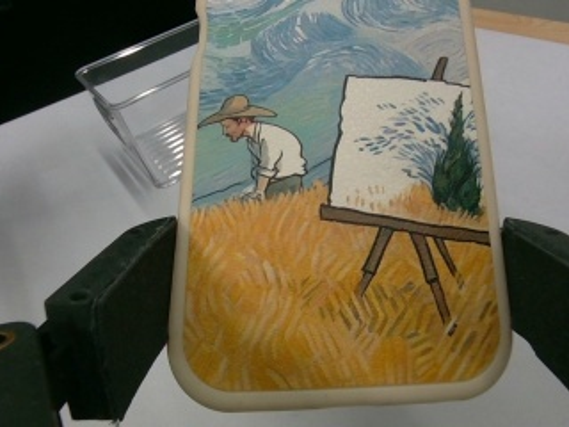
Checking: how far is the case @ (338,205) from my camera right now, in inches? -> 3.4 in
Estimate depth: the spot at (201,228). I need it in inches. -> 3.5 in
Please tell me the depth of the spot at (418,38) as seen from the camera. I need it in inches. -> 3.8 in
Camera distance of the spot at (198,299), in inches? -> 3.4 in
